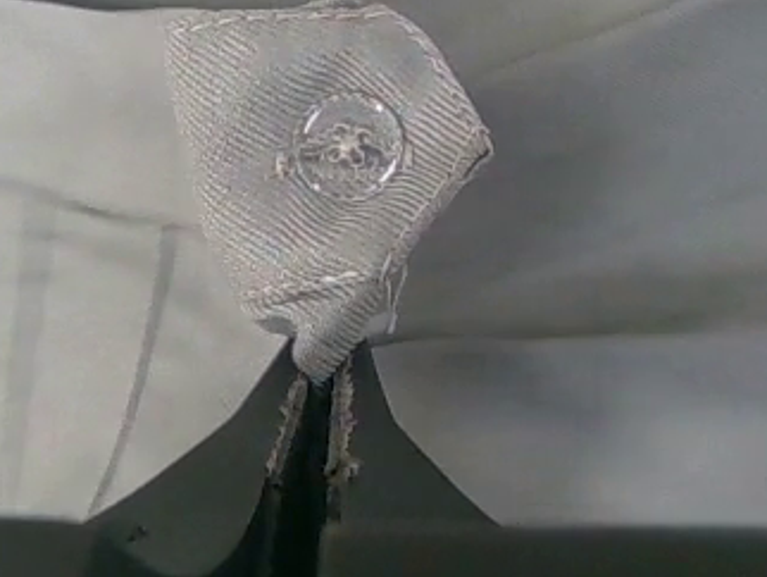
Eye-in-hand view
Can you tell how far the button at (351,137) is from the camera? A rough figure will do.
13 centimeters
